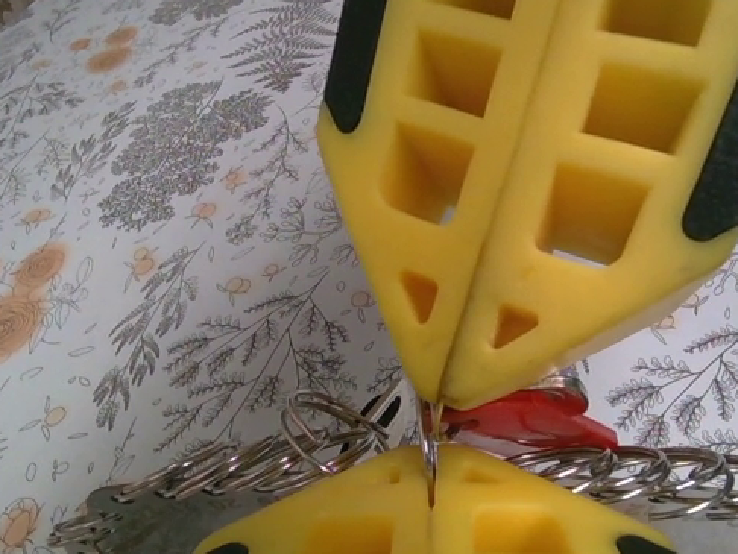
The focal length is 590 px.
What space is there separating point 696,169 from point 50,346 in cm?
32.5

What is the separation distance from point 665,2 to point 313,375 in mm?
226

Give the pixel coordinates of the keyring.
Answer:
[688,477]

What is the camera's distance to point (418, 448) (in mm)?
88

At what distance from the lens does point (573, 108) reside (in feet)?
0.20

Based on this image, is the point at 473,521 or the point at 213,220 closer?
the point at 473,521

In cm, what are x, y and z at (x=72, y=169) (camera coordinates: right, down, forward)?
(-20.1, -7.4, 41.7)

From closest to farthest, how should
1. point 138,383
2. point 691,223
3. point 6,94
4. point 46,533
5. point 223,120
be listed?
point 691,223 → point 46,533 → point 138,383 → point 223,120 → point 6,94

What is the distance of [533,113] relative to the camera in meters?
0.06

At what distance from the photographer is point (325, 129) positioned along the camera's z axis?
74 millimetres

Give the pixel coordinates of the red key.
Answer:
[536, 418]

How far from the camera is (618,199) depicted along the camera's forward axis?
64mm

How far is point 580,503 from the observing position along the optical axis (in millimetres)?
70

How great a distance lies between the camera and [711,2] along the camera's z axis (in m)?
0.06

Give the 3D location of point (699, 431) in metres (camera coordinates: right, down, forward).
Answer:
(0.124, 0.058, 0.212)

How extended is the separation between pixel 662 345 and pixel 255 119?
0.30 m

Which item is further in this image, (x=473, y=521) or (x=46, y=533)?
(x=46, y=533)

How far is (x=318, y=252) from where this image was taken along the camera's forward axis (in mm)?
315
